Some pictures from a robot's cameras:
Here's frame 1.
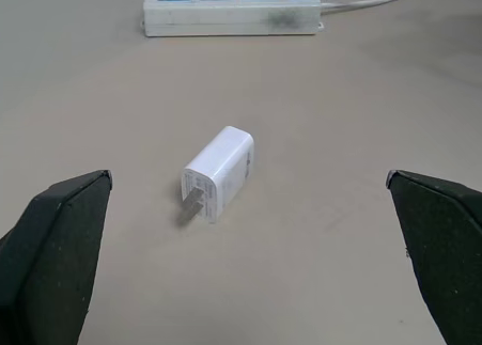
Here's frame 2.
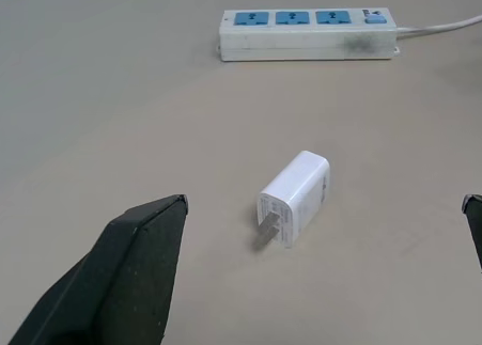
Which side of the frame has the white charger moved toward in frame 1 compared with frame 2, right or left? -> left
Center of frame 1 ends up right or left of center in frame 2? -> right
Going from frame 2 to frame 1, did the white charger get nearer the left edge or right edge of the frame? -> left edge
